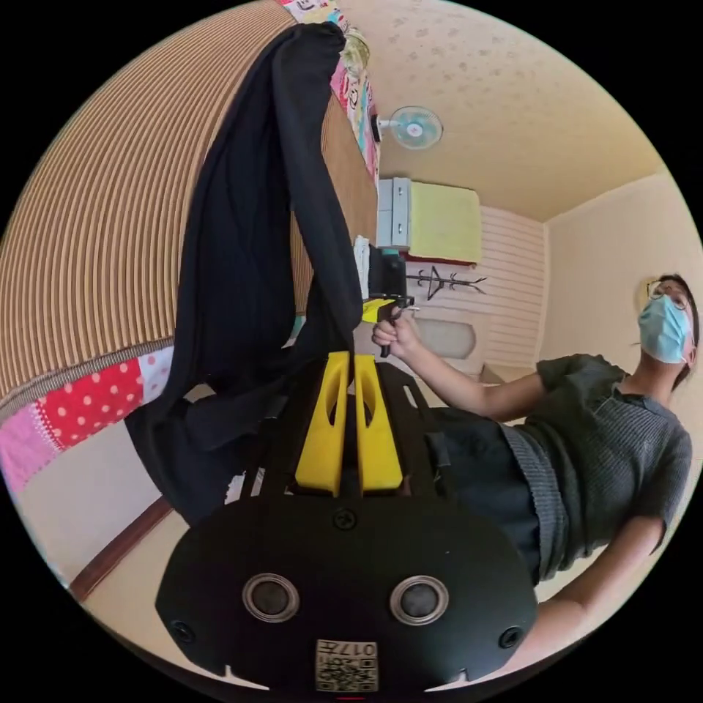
1. Let me know whether pixel (x=214, y=212) is farther from the camera than 7 centimeters. (yes/no)
yes
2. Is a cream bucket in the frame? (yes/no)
no
3. Depth estimate for the coat rack, please. Use centimetres. (Use 'unknown' if it's out of view.)
218.3 centimeters
4. How much is the distance from the black pants located at (x=249, y=242) to pixel (x=503, y=198) in centimetres? (Use 'unknown' if it's out of view.)
290.9 centimeters
5. Is pixel (x=189, y=312) nearer to the camera than pixel (x=458, y=214), or the other way round?
pixel (x=189, y=312)
